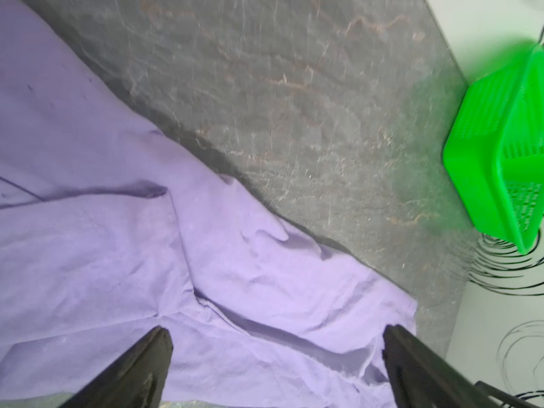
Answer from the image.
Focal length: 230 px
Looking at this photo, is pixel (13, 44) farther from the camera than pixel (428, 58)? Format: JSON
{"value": false}
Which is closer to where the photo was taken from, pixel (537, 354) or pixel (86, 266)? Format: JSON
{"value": "pixel (86, 266)"}
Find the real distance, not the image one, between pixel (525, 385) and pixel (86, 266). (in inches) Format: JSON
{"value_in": 34}
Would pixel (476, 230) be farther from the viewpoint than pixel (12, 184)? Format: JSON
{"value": true}
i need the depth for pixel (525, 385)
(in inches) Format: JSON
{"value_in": 20}
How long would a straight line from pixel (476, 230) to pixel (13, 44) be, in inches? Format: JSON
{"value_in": 33}
